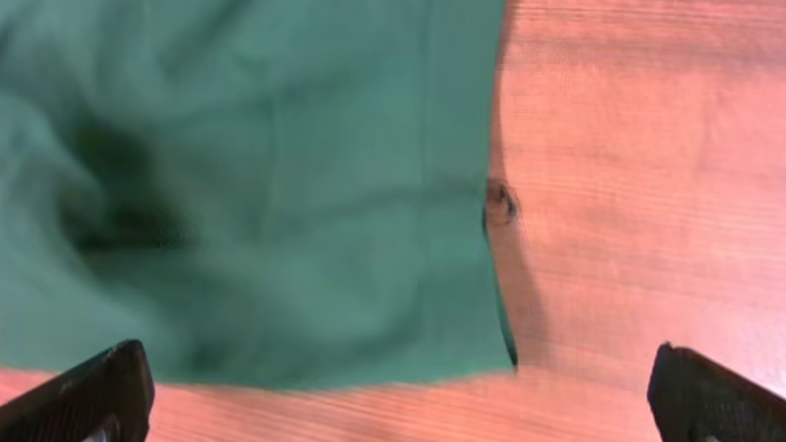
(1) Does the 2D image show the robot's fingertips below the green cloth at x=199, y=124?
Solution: yes
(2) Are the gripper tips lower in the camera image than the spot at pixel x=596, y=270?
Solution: yes
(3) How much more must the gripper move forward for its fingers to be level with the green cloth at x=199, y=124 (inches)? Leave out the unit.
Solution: 10.9
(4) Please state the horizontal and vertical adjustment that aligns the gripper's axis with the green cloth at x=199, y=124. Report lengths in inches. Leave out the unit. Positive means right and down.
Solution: -6.0, 1.8
